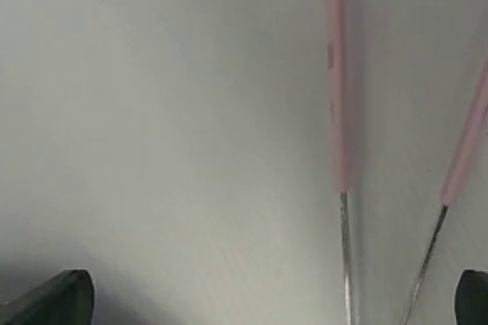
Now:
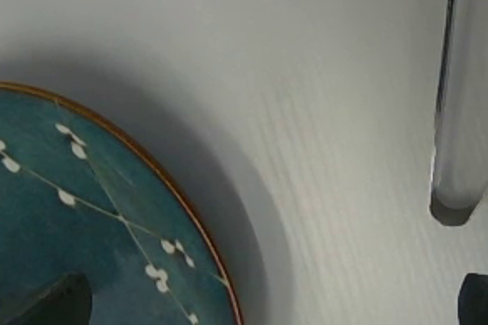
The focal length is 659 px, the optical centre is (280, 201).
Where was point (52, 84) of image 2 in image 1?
[15, 296]
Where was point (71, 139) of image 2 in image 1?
out of view
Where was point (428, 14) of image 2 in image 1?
[327, 212]
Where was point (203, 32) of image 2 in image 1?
[147, 242]
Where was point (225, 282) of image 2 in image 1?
out of view
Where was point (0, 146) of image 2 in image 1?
out of view
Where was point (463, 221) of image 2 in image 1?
out of view
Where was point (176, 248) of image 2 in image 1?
out of view
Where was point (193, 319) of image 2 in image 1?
out of view
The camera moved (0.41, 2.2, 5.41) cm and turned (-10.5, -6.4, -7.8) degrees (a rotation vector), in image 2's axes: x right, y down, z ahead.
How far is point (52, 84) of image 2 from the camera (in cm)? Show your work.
Same point in image 1: (15, 296)
Lens distortion: small
Without the rotation = (15, 296) rotated by (10.5, 6.4, 7.8) degrees = (96, 143)
Shift in y = 143 - 84 = 59 px
Pixels from centre = 143 - 201 = -58 px
Depth = (focal length × move down - pixels from centre × move ahead) / shift = (659 × 2.2 - (-58) × 5.41) / 59 = (1449.8 - (-313.78)) / 59 = 1763.58 / 59 = 29.9 cm
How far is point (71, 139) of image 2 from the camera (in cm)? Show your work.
Same point in image 1: out of view, so can't triangulate
Estimated depth ≈ 27.1 cm
